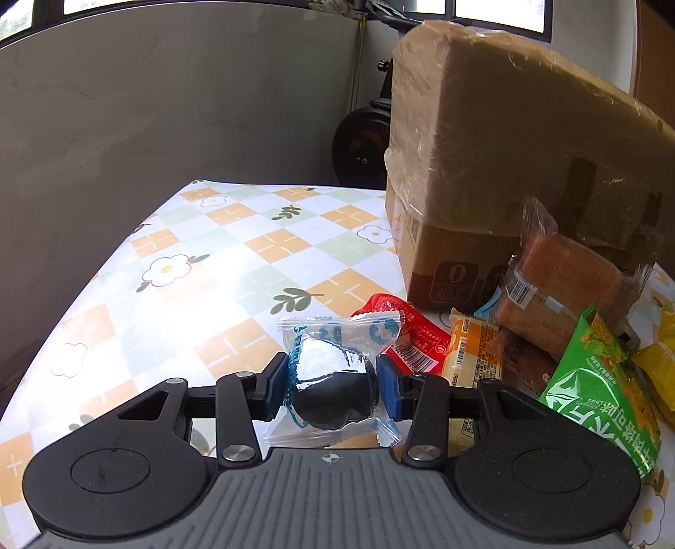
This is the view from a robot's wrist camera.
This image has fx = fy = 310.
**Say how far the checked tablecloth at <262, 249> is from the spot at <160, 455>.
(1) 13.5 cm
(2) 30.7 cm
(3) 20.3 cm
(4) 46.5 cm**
2

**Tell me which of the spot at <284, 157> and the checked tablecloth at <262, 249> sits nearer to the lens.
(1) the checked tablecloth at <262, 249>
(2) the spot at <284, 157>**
1

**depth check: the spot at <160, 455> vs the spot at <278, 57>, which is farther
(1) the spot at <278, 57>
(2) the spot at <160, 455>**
1

